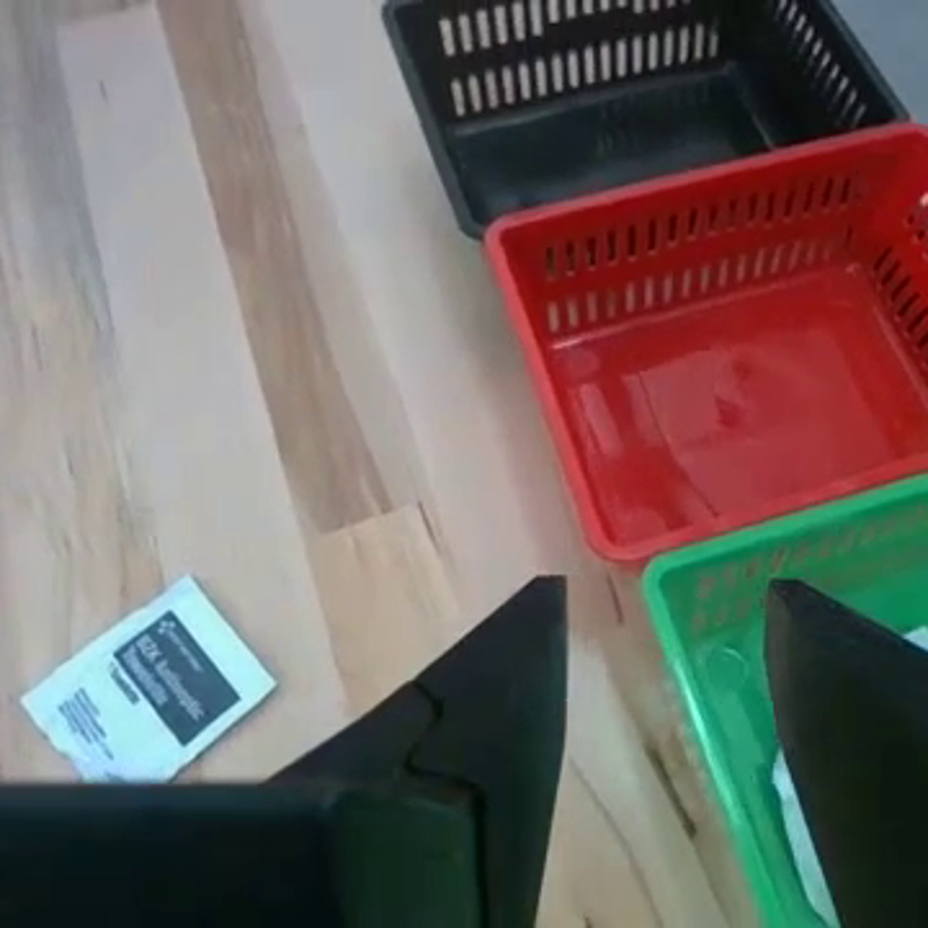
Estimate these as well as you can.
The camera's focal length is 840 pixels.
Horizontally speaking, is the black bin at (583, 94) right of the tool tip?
No

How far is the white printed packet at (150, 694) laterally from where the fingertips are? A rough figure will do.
14 centimetres to the left

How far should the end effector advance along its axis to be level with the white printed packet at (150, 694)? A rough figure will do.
11 centimetres

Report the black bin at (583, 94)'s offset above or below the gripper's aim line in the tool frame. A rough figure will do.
8 centimetres up

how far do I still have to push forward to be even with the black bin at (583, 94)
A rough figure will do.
28 centimetres

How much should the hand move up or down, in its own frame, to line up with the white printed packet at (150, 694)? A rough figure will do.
9 centimetres down

